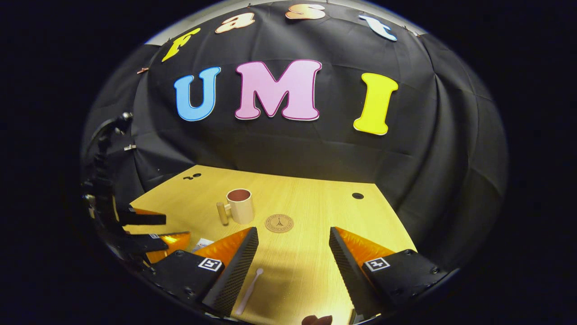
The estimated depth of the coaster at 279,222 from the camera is 0.409 meters.
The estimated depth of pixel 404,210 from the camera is 0.638 meters.
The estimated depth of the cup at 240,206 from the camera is 0.376 meters.
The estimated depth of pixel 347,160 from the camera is 0.647 meters.
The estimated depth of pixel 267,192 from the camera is 0.579 meters.
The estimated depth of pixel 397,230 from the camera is 0.329 meters.
